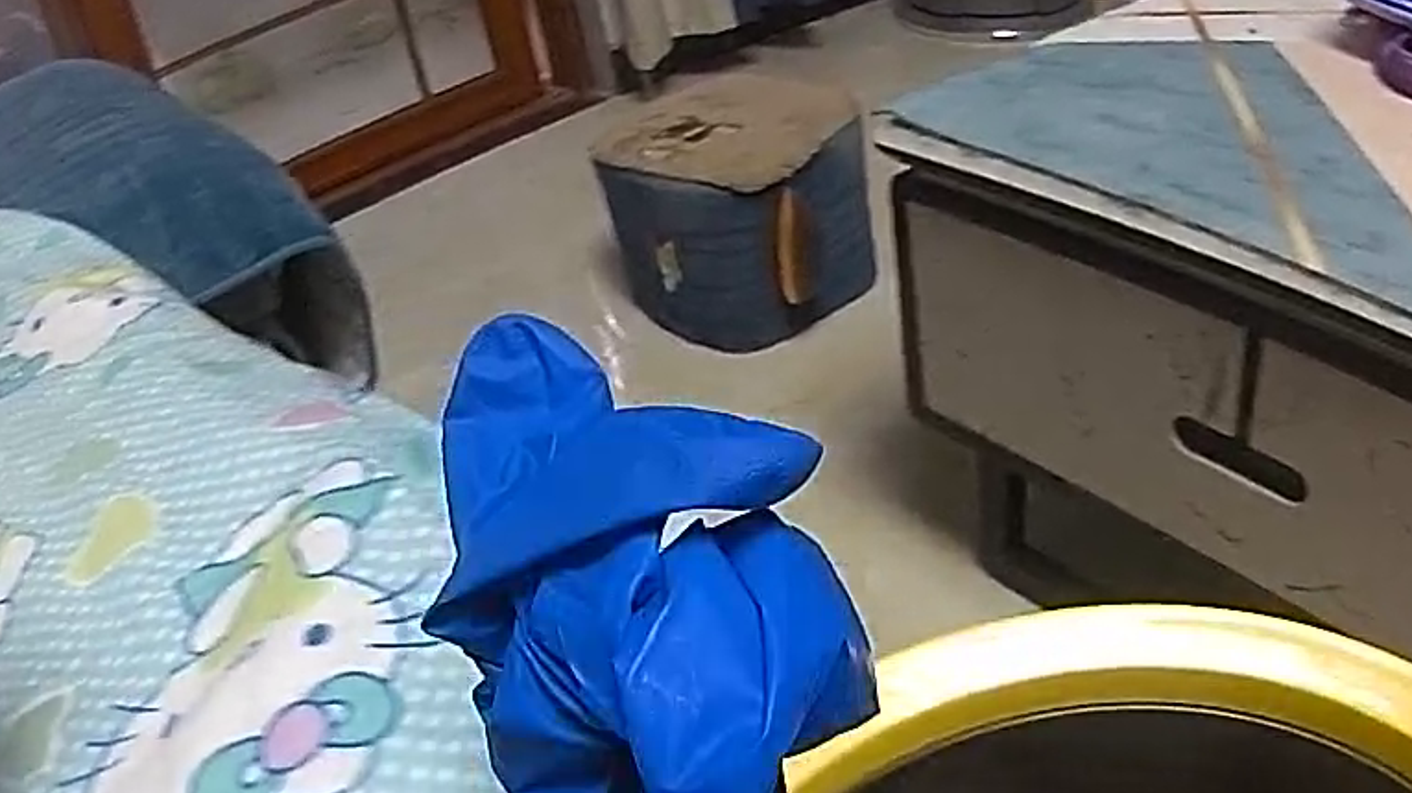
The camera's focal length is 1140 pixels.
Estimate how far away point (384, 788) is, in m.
0.217
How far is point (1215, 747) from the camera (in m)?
0.291
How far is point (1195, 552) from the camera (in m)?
0.772
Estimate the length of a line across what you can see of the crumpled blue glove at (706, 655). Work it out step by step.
Real size ≈ 5.1 cm
Opposite edges: (453, 546), (860, 722)
Apparent size = √((860 − 453)² + (722 − 546)²) = 443 px
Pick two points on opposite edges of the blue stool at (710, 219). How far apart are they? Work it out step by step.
Real size ≈ 32.1 cm
Opposite edges: (615, 245), (868, 178)
Apparent size = √((868 − 615)² + (245 − 178)²) = 262 px
